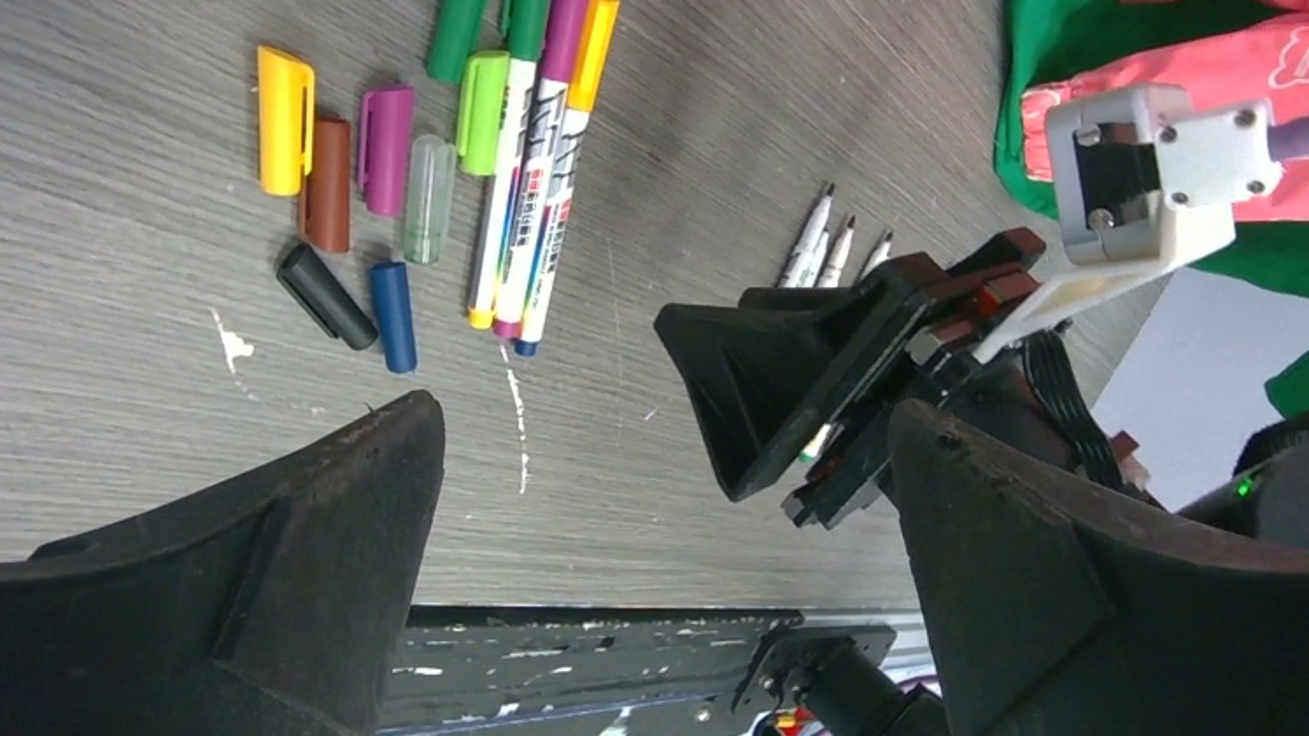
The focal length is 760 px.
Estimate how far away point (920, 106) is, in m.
0.41
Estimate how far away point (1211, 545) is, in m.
0.07
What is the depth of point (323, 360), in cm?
26.5
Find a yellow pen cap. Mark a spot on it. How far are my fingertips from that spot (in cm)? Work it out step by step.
Where the fingertips would meet: pixel (663, 411), depth ≈ 14.9 cm
Yellow pen cap: pixel (286, 77), depth ≈ 21.3 cm
Ahead = object depth - fingertip depth = 21.3 - 14.9 = 6.4 cm
Right of the fingertips ≈ -10.8 cm
Down from the fingertips ≈ -8.6 cm
Total distance = √(ahead² + right² + down²) = √(6.4² + (-10.8)² + (-8.6)²) = 15.2 cm
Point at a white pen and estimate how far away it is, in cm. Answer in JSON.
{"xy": [813, 228], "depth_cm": 38.5}
